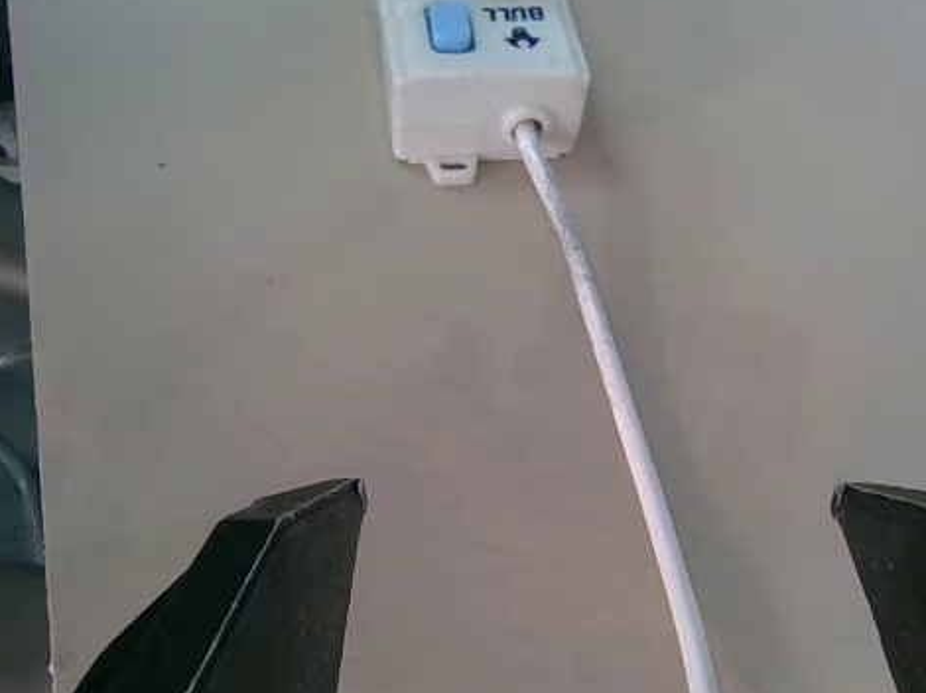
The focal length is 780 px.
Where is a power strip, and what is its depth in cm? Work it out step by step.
Position in the image: (477, 36)
Endpoints: (384, 76), (582, 51)
Apparent size = √((582 - 384)² + (76 - 51)²) = 200 px
Real size ≈ 5.5 cm
Distance = focal length · real size / apparent size = 780 · 5.5 / 200 = 21.4 cm
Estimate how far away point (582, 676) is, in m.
0.178
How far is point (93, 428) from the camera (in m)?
0.186
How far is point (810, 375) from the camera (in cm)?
22.3
